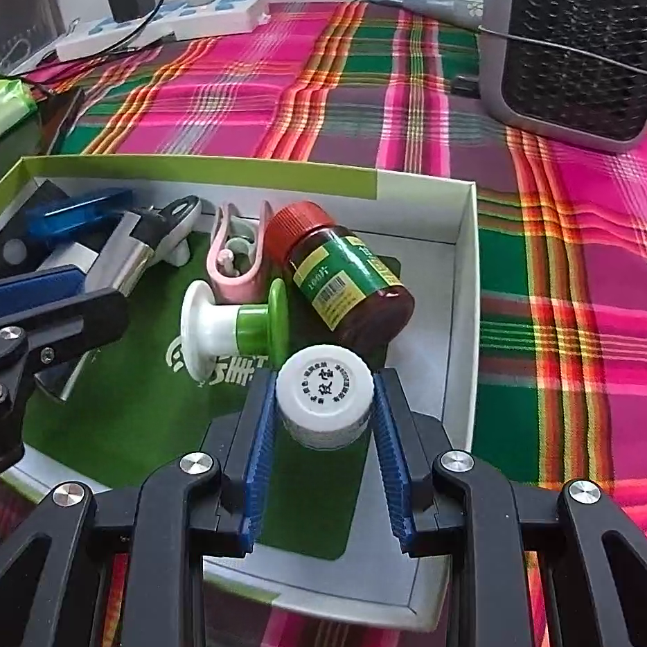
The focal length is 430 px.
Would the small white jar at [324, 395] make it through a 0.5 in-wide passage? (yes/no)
no
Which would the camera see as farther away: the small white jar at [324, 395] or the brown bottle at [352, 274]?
the brown bottle
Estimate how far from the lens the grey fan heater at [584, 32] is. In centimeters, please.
16.2 cm
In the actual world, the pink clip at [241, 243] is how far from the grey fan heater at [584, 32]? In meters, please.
0.201 m
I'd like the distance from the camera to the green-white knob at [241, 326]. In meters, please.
0.128 m
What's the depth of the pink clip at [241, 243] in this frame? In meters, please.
0.163 m
